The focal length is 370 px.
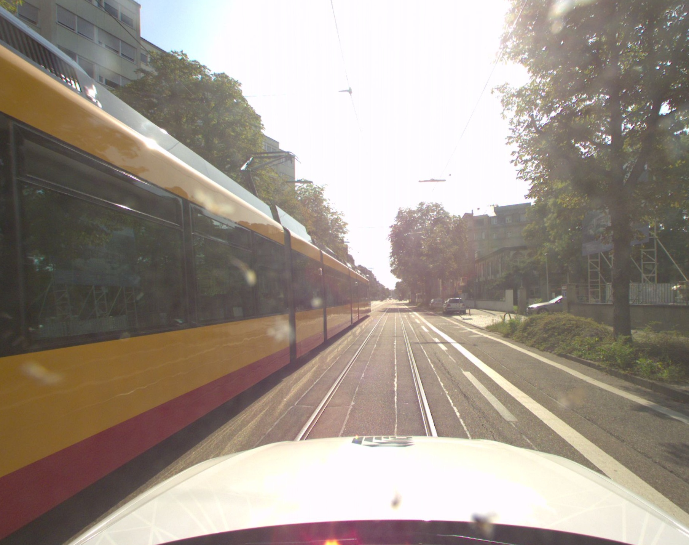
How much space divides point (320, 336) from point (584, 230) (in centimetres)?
1583

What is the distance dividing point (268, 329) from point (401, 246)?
158ft

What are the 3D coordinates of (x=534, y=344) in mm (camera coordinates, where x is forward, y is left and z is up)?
(10911, -5917, -2218)

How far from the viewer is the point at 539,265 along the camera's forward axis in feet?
134

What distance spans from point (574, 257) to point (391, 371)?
29121 millimetres

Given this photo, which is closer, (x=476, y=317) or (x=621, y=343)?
(x=621, y=343)

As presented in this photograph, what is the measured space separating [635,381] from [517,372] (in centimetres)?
203

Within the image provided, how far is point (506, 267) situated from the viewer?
161ft

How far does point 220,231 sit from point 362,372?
12.6 ft

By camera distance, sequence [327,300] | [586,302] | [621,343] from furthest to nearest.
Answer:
[586,302], [327,300], [621,343]

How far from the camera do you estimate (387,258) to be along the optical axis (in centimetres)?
6199

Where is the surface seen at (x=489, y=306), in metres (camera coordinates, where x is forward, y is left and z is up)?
(35.38, -14.39, -3.34)

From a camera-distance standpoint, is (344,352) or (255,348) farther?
(344,352)

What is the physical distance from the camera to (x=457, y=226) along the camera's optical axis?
189ft

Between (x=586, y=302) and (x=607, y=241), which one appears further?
(x=586, y=302)

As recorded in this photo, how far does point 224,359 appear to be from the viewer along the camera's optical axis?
453 centimetres

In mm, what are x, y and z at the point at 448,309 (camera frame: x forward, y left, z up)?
(30868, -8950, -3122)

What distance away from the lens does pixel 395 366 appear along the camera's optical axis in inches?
314

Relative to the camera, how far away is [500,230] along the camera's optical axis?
75.5m

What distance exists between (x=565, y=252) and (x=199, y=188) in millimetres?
31235

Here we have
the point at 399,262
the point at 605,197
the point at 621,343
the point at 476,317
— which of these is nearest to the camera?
the point at 621,343

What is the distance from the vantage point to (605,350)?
7923 mm

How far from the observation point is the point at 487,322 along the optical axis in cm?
2078
